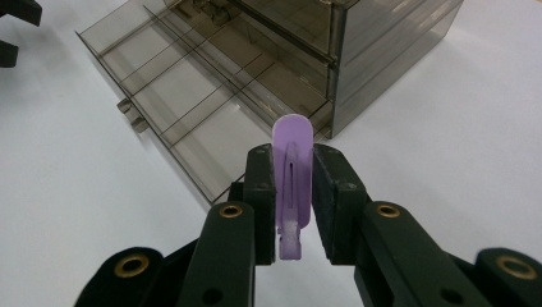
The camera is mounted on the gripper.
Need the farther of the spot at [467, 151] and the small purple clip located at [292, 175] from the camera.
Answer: The farther one is the spot at [467, 151].
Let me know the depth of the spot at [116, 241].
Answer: That's 18.5 cm.
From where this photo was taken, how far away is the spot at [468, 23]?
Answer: It's about 22.4 cm away.
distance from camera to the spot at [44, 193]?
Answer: The camera is 21.0 cm from the spot at [44, 193].
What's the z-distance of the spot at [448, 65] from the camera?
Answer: It's about 20.9 cm away.
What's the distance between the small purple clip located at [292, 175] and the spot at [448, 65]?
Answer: I get 18.7 cm.
